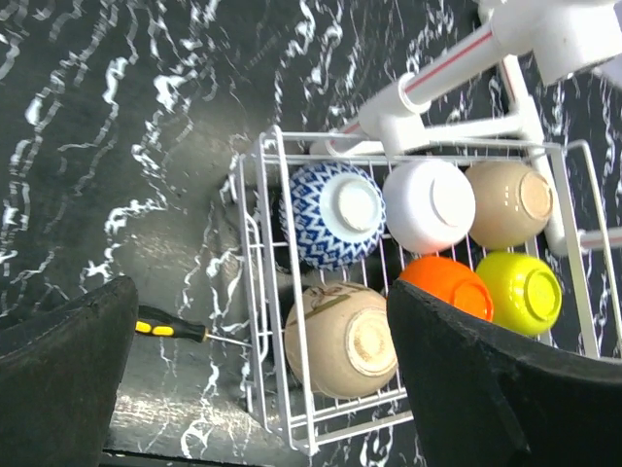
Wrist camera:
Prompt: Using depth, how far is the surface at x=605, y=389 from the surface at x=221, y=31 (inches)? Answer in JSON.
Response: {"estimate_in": 19.8}

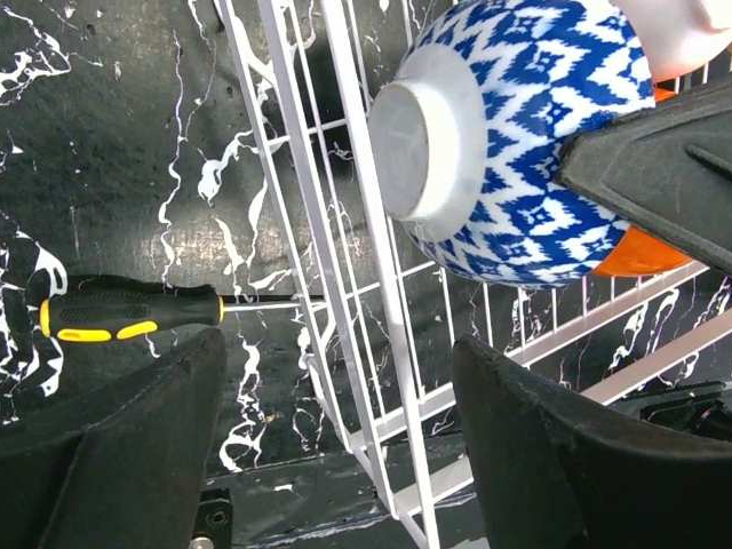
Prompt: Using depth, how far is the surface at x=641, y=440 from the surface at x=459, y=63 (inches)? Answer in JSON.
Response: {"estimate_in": 5.0}

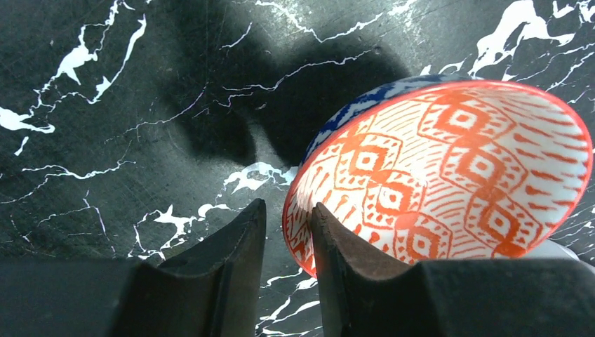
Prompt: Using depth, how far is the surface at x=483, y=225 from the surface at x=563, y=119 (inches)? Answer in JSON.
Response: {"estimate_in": 2.6}

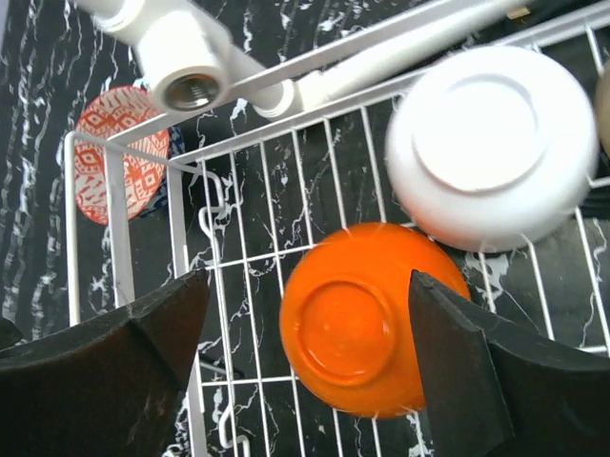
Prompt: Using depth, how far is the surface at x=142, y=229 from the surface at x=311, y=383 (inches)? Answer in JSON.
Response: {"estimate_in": 10.4}

